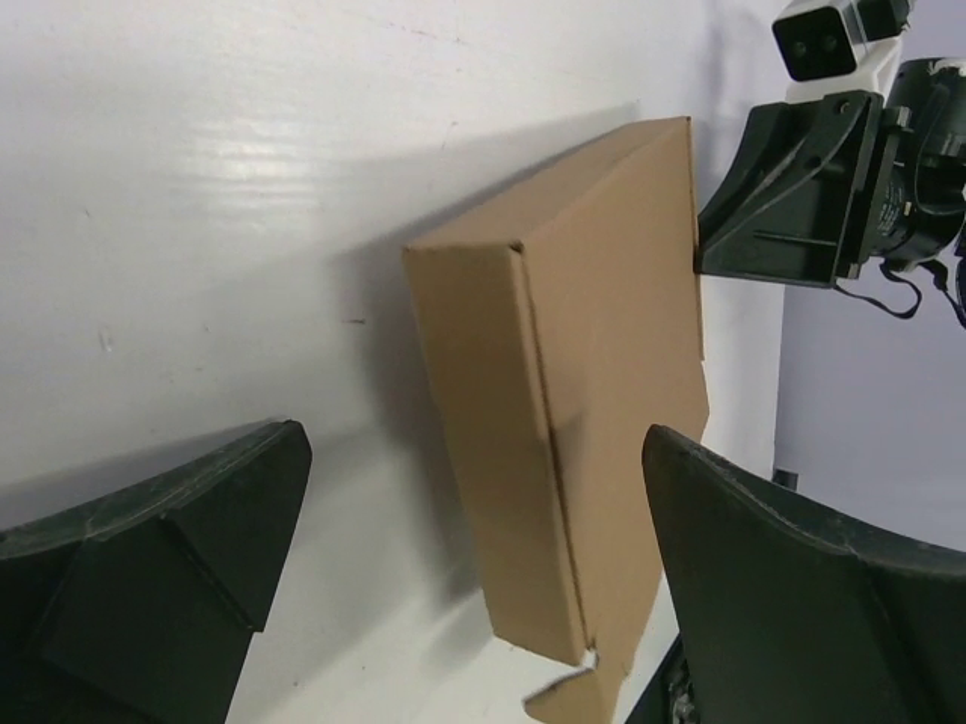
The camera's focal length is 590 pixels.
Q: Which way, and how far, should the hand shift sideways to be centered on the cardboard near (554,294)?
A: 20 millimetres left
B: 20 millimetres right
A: B
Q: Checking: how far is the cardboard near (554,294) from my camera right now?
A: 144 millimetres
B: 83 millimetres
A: A
